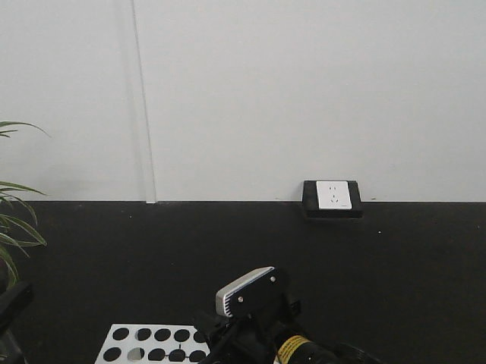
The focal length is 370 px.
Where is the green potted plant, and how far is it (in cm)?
(10, 226), 88.7 cm
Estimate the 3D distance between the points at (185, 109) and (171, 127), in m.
0.061
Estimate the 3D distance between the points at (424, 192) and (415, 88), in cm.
30.6
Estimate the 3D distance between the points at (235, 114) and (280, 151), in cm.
16.0
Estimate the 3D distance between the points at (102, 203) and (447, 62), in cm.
98.9
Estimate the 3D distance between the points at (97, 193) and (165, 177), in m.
0.210
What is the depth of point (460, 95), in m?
0.945
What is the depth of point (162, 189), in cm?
107.0
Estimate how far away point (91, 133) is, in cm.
100.9
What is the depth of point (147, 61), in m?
0.920
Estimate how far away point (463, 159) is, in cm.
101.3
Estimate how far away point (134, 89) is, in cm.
93.9
